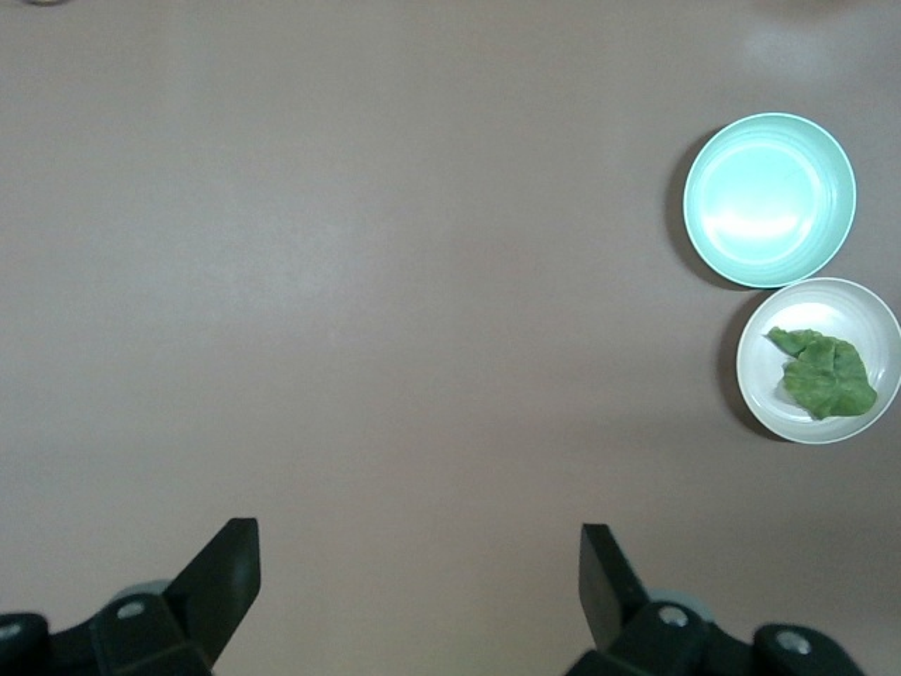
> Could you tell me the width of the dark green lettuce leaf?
9.4cm
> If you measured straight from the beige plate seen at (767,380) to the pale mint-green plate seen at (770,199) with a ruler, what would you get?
21.8cm
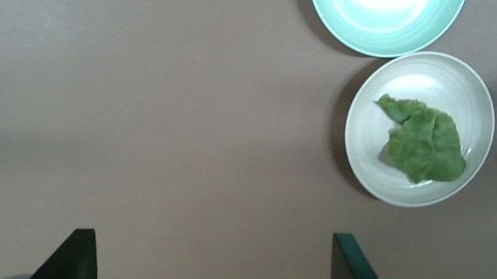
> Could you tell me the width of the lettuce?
9.3cm
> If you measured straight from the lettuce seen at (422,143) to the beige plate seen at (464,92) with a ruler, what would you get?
8.8cm
